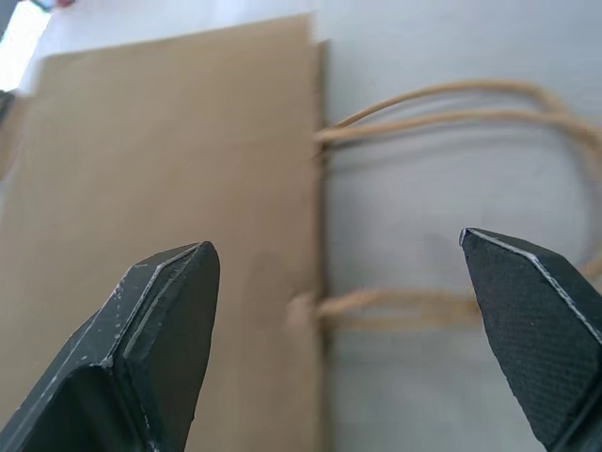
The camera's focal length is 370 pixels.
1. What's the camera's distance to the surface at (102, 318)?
0.061 metres
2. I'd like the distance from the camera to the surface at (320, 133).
0.169 metres
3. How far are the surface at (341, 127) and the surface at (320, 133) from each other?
0.011 metres
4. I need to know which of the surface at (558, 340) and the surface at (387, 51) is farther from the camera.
The surface at (387, 51)
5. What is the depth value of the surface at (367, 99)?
0.173 metres
